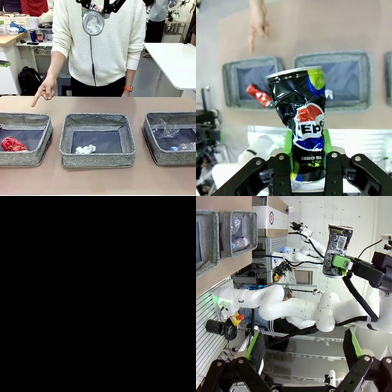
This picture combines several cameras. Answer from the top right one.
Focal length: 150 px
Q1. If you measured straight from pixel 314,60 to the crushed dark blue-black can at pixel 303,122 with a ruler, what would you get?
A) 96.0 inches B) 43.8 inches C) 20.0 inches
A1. C)

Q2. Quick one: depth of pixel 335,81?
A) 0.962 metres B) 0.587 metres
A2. B)

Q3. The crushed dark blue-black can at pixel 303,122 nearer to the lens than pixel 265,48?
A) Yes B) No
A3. A)

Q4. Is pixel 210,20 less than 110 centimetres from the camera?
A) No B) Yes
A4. A)

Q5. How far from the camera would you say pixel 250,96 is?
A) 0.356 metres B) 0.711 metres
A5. B)

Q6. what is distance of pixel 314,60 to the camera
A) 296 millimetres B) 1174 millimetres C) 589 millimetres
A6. C)

